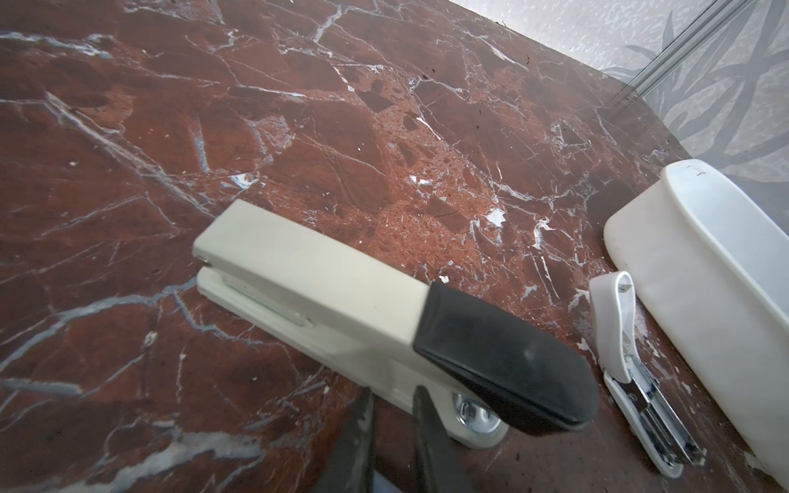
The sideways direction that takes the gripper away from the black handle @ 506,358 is left.
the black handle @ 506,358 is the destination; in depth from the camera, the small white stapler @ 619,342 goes closer
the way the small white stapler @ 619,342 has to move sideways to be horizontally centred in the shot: left.
